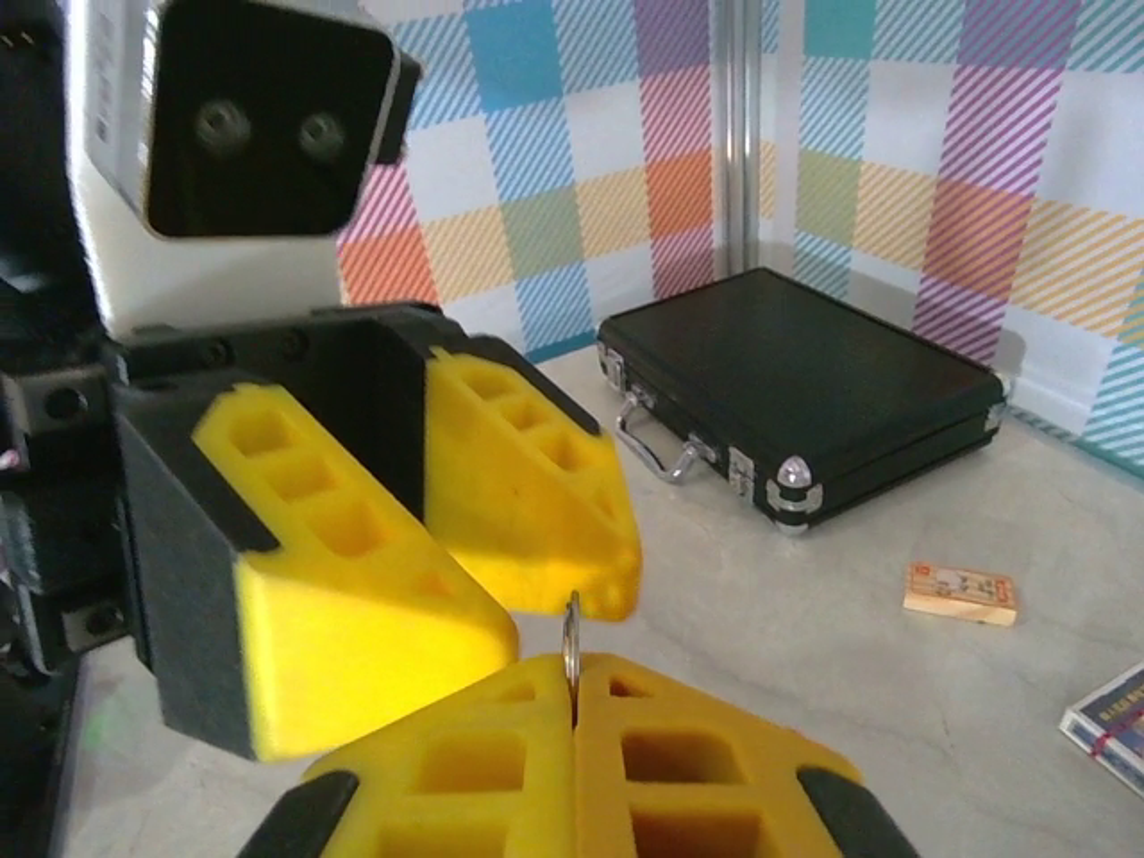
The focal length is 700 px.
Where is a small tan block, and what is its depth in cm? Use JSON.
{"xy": [962, 594], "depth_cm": 42.1}
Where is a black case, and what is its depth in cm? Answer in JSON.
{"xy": [815, 403], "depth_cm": 51.5}
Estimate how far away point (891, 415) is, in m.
0.489
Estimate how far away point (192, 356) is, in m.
0.130
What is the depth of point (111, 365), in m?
0.123
